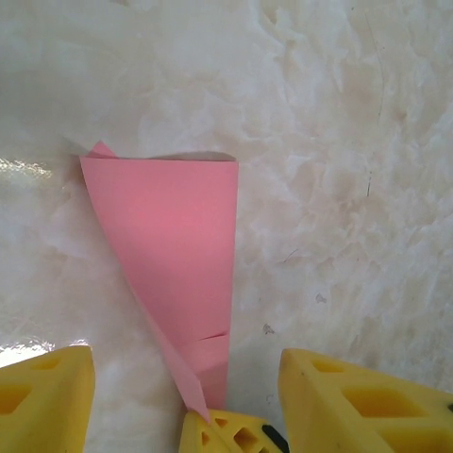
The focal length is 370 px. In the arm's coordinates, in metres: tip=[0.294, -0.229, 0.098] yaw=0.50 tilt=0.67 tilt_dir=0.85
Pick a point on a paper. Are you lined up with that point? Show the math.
Paper: at (166, 212)
Spot straight below the gripper: (71, 271)
Error right in the image ≈ 0.047 m
Error up in the image ≈ 0.021 m
Image right, in the arm's axes = (cos(yaw), sin(yaw)) = (cos(0.50), sin(0.50)) = (0.878, 0.479)
Image up, in the arm's axes = (-sin(yaw), cos(yaw)) = (-0.479, 0.878)
Move = error right × image right + error up × image up = 0.047 × (0.878, 0.479) + 0.021 × (-0.479, 0.878) = (0.031, 0.041) m
Target = tip + move = (0.294, -0.229) + (0.031, 0.041) = (0.325, -0.188) m
Length of the move = √(0.031² + 0.041²) = 0.051 m
Lined up (within 0.02 m)? 0.051 ≥ 0.02, so no
